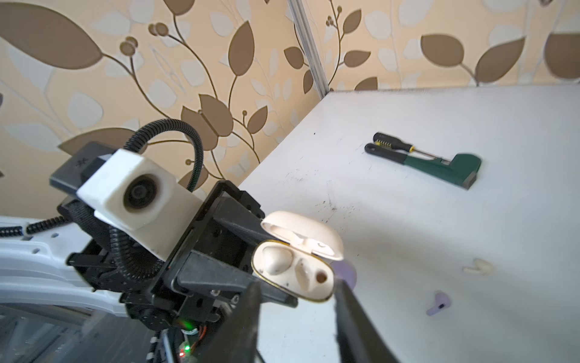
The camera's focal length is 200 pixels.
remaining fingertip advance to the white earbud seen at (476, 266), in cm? 13.2 centimeters
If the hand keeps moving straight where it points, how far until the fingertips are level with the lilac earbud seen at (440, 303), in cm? 10.7 centimeters
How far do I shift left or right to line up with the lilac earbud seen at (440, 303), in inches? 7.4 inches to the right
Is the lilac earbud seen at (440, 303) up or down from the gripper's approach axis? down
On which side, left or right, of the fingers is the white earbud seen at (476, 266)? right
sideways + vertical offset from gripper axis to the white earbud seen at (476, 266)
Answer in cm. 24.2 centimeters to the right, 13.3 centimeters down
